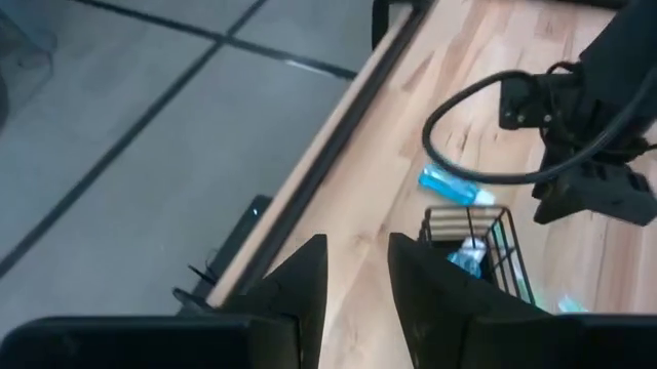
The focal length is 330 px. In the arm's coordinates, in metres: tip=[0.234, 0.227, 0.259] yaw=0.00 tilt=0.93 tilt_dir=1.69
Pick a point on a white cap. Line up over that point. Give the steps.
White cap: at (485, 199)
Going straight down, the gripper lands at: (383, 349)
Gap right in the picture ~ 0.135 m
Gap up in the picture ~ 0.162 m
Picture right, in the arm's axes = (cos(yaw), sin(yaw)) = (cos(0.00), sin(0.00)) = (1.000, 0.000)
Picture up, in the arm's axes = (-sin(yaw), cos(yaw)) = (0.000, 1.000)
Move = gap right * picture right + gap up * picture up = 0.135 * (1.000, 0.000) + 0.162 * (0.000, 1.000) = (0.135, 0.162) m
New position = tip + move = (0.234, 0.227) + (0.135, 0.162) = (0.369, 0.389) m
Distance to move = sqrt(0.135**2 + 0.162**2) = 0.211 m
Lined up before the move (within 0.02 m)? 0.211 >= 0.02, so no
